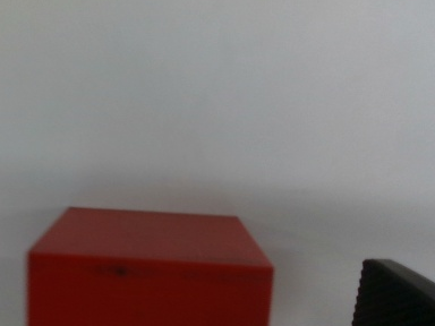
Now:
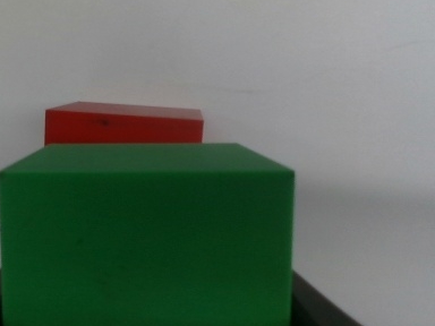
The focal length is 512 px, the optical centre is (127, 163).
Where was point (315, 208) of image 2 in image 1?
out of view
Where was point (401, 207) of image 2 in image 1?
out of view
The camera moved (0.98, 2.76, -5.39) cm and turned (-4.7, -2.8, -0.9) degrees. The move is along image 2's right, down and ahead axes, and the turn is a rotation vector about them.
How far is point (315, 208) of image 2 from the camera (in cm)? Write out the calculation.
Same point in image 1: out of view, so can't triangulate
Depth: about 21.0 cm
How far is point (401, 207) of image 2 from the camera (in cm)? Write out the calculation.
Same point in image 1: out of view, so can't triangulate
Depth: about 20.7 cm
